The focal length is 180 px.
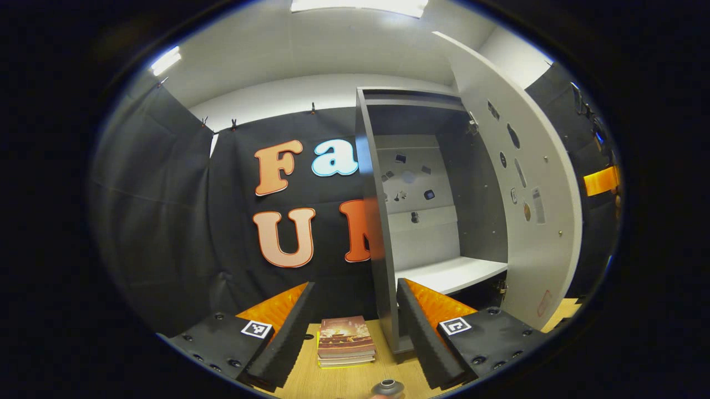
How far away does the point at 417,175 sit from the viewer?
0.675m

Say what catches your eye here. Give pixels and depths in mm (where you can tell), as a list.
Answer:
- bottle (387, 386)
- white shelf (449, 273): 436 mm
- wooden table (344, 382)
- cabinet (383, 221): 352 mm

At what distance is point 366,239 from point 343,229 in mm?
108

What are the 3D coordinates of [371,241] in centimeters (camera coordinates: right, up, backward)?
(5.7, -15.0, -56.0)

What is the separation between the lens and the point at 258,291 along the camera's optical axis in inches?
28.07

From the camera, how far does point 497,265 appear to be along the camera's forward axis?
358 millimetres

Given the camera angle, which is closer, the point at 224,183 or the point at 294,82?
the point at 224,183

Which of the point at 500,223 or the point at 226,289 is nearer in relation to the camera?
the point at 500,223

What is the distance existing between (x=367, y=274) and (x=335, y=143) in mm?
740

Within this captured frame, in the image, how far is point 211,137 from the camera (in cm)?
84.8

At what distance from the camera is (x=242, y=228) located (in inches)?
29.48

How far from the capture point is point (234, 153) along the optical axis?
83.6 cm

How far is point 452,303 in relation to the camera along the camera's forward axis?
0.293 ft

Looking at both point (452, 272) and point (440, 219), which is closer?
point (452, 272)

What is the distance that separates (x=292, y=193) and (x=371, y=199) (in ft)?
1.548

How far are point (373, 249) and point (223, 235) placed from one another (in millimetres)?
748

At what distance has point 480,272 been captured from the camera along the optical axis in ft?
1.177

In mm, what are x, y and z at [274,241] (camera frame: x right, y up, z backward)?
(-364, -214, -732)
